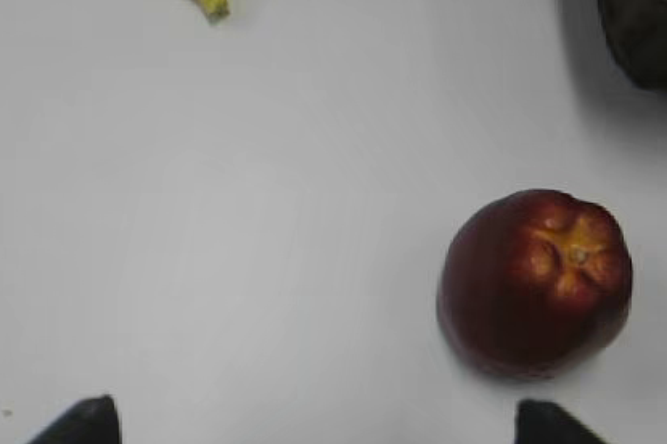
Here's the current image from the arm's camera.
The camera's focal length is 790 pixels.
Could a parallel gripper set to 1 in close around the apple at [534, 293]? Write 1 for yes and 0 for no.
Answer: 0
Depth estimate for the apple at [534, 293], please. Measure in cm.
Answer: about 28.3 cm
